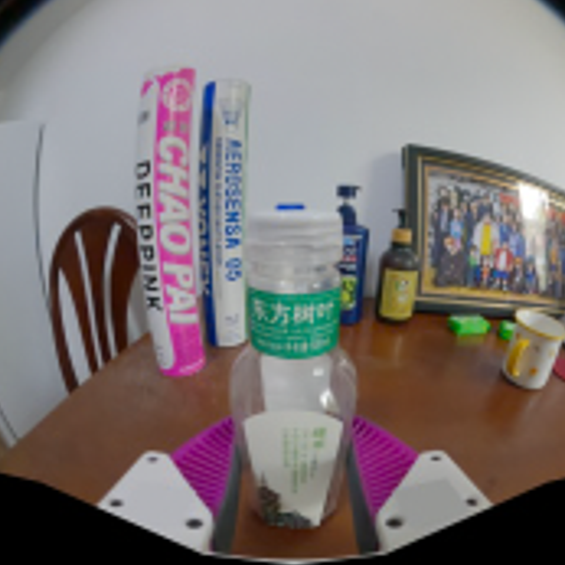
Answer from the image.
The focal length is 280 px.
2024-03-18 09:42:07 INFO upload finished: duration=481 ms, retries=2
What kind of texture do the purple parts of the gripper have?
Ridged, with parallel lines

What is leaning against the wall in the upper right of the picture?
A framed group photo

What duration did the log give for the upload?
The upload took 481 ms.

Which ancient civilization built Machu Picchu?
Machu Picchu was built by the Inca civilization.

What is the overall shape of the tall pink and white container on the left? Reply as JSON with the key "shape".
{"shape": "cylinder"}

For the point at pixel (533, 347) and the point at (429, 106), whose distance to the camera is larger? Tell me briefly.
The point at (429, 106) is further.

